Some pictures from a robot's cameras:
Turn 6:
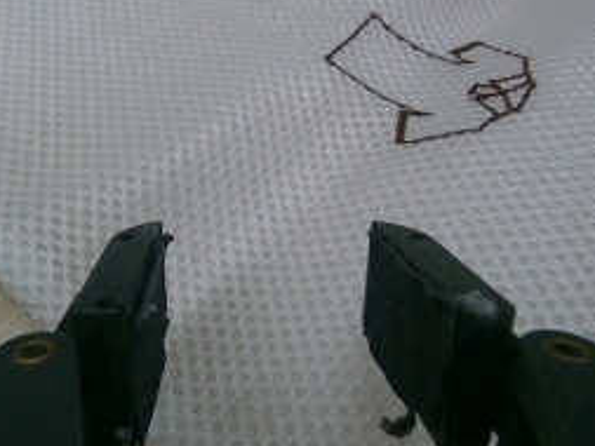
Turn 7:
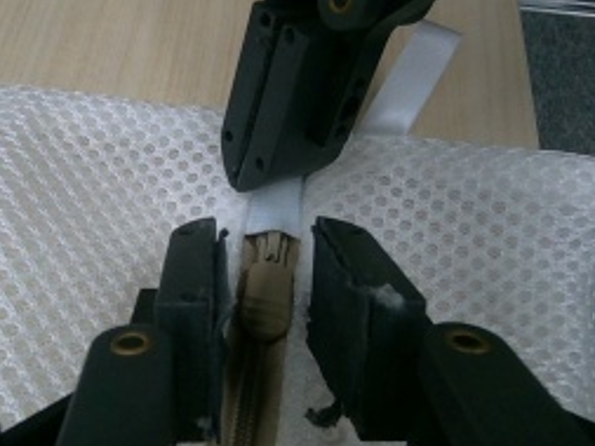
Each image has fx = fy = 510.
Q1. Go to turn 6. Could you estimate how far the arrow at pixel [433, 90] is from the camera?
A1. About 18.8cm

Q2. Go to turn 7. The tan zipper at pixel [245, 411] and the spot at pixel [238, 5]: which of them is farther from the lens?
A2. The spot at pixel [238, 5]

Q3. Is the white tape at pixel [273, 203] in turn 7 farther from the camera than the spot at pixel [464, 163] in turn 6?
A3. No

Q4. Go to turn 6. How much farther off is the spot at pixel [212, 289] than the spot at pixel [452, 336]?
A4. About 6.3cm

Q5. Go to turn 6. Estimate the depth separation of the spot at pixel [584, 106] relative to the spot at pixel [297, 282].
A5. About 5.2cm

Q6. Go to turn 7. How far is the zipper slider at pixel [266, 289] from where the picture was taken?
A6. About 10.1cm

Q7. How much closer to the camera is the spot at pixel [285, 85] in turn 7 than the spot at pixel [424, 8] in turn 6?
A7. 11.0cm

